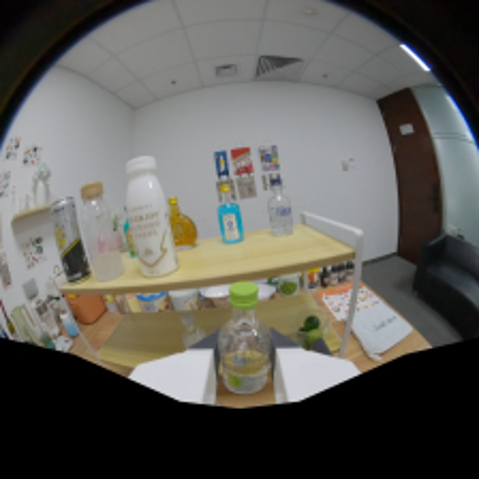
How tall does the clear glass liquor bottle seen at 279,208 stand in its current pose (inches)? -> 3.5 inches
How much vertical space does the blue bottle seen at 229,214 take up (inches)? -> 3.6 inches
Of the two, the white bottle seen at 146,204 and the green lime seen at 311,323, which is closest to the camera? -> the white bottle
